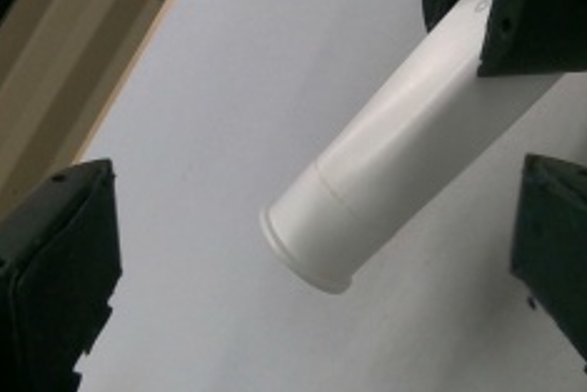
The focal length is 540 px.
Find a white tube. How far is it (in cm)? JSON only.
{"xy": [438, 113], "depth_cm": 10.5}
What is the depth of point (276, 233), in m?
0.12
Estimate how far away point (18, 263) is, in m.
0.07
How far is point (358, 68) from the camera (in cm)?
21.9
